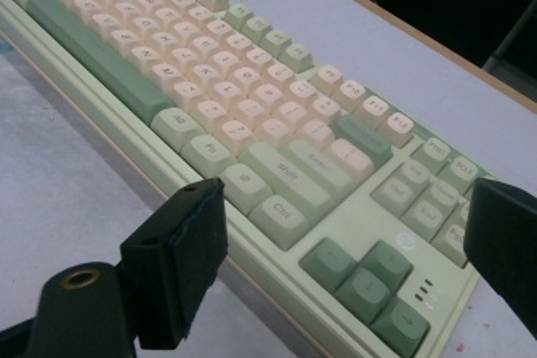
Check whether the width of the Ctrl key at (278,217) is under 1cm. (Y/N)

N

farther from camera: the Ctrl key at (278,217) or the keyboard? Use a full sentence.

Checking the Ctrl key at (278,217) against the keyboard, the farther from the camera turns out to be the keyboard.

Distance from the Ctrl key at (278,217) to the keyboard at (212,97)? Use a full sentence.

Between the keyboard at (212,97) and the Ctrl key at (278,217), the distance is 8.7cm.

